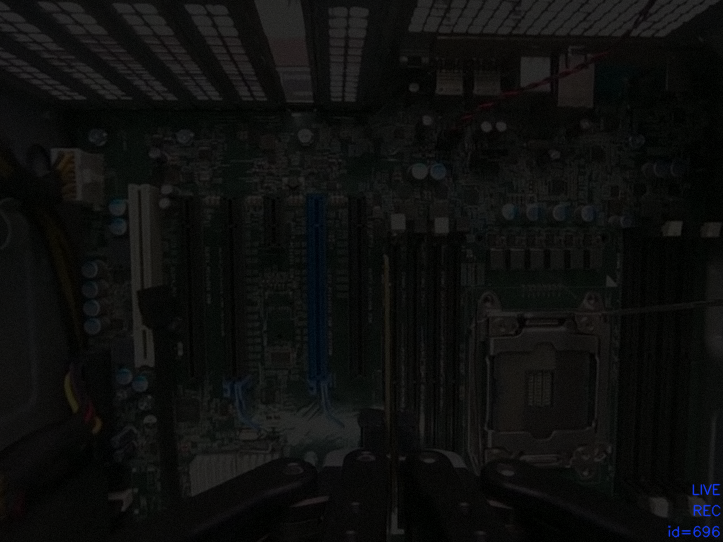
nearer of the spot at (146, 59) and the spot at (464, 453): The spot at (146, 59)
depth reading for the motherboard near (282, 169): 0.22 metres
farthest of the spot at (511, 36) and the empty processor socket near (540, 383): The empty processor socket near (540, 383)
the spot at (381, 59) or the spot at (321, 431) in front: The spot at (381, 59)
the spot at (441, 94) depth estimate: 0.21 metres
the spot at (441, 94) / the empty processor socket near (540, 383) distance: 0.15 metres
